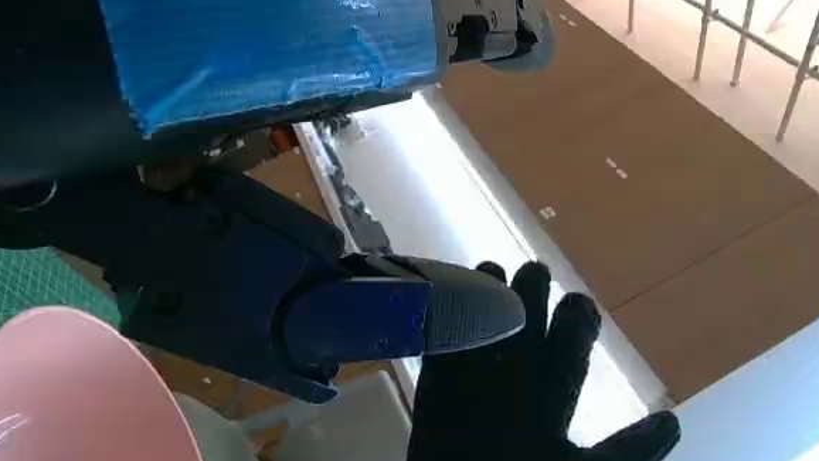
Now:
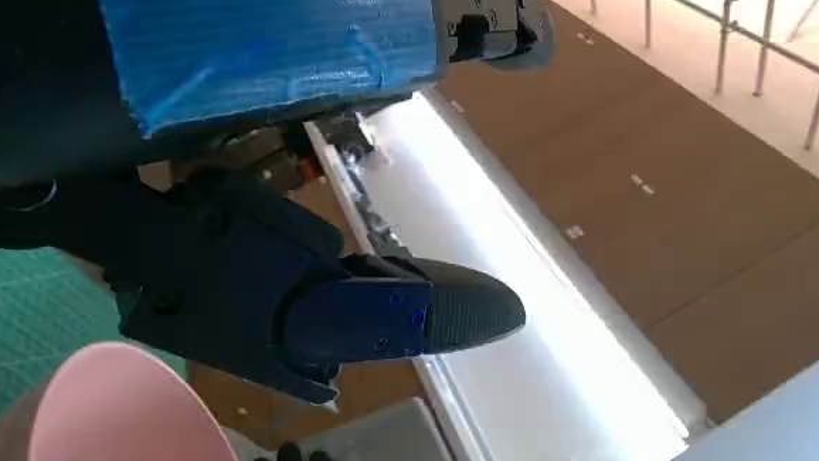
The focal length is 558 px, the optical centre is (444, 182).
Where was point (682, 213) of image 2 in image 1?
[654, 198]
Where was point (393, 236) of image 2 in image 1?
[366, 210]
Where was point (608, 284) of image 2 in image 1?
[578, 265]
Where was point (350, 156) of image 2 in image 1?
[326, 128]
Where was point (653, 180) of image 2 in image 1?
[627, 165]
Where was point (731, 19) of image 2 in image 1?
[713, 7]
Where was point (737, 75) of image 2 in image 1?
[715, 64]
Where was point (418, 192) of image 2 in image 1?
[393, 167]
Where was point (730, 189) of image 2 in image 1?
[702, 176]
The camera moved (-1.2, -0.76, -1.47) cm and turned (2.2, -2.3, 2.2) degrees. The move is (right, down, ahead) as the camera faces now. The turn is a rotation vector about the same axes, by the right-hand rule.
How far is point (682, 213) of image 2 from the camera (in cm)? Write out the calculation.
Match in image 1: (654, 198)
Lens distortion: small
Corrected for the turn = (654, 198) rotated by (-2.2, 2.3, -2.2) degrees = (681, 211)
Shift in y = 211 - 213 = -2 px, too small to triangulate
Estimated depth ~ 217.7 cm
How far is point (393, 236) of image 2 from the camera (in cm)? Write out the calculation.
Match in image 1: (366, 210)
Lens distortion: small
Corrected for the turn = (366, 210) rotated by (-2.2, 2.3, -2.2) degrees = (390, 234)
Shift in x = 390 - 393 = -3 px, too small to triangulate
Estimated depth ~ 269.8 cm
